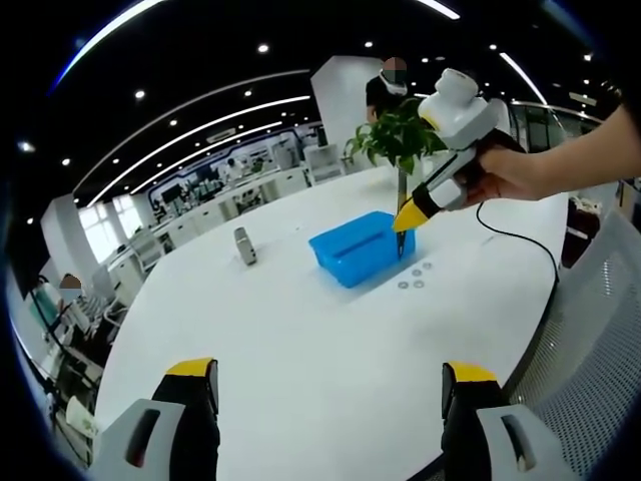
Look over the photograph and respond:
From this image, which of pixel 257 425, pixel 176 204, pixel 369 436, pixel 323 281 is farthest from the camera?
pixel 176 204

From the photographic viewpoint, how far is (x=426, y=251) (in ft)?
1.18

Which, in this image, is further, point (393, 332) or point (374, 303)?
point (374, 303)

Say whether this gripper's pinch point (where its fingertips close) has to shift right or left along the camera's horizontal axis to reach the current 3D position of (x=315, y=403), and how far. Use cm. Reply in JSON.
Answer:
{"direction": "left", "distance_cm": 2.0}

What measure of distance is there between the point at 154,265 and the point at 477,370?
3094mm

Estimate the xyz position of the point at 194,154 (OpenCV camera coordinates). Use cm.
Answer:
(-351.7, -269.2, 407.2)

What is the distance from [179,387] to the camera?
0.06 meters

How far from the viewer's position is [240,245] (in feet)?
1.50

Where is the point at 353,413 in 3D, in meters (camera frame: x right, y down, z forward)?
(0.020, 0.147, 0.163)

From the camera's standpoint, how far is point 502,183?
0.567 ft

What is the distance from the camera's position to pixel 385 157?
0.66 meters

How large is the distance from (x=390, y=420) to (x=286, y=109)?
5.82 m

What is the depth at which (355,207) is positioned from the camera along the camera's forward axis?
64.9cm

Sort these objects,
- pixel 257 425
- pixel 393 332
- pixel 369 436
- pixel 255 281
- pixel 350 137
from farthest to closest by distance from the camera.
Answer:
pixel 350 137
pixel 255 281
pixel 393 332
pixel 257 425
pixel 369 436

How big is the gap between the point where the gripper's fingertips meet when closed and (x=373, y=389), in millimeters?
104

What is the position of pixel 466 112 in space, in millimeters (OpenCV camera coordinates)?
(124, -137, 131)

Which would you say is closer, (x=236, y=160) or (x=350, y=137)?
(x=350, y=137)

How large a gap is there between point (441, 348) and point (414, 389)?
0.188ft

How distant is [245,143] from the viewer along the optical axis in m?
4.46

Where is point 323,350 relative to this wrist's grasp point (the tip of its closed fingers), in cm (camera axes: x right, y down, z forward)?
(-1.5, 5.1, 12.5)

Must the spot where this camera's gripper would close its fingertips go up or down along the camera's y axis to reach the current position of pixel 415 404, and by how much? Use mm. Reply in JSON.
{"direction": "down", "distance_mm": 77}

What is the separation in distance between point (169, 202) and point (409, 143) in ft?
18.30

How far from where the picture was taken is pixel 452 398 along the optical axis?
6.6 centimetres

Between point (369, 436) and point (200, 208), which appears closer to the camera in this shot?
point (369, 436)

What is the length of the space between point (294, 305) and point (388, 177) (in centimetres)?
81.6

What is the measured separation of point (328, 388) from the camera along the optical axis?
0.19 metres

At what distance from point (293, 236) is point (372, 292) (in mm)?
321
